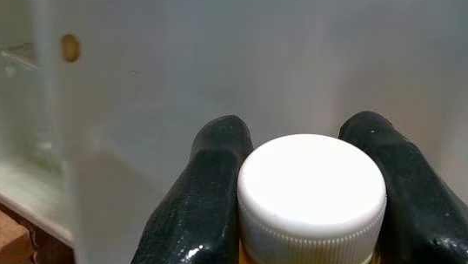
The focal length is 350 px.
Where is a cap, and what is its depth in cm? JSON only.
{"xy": [311, 192], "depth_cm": 6.2}
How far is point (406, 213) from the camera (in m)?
0.06
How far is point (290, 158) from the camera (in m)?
0.07
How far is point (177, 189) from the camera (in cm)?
6.4
